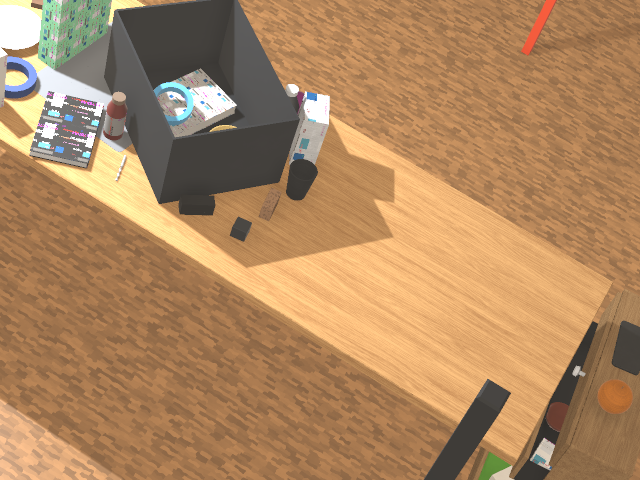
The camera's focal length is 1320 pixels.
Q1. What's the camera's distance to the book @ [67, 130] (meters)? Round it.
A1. 3.0m.

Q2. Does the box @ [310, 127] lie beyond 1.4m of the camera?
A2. Yes.

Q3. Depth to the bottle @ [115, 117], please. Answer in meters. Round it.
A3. 3.0m.

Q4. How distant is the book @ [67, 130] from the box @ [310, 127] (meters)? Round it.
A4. 0.6m.

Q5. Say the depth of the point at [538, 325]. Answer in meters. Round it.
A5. 3.0m.

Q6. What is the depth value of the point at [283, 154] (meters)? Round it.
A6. 3.0m.

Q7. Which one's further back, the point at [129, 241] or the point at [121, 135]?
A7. The point at [129, 241].

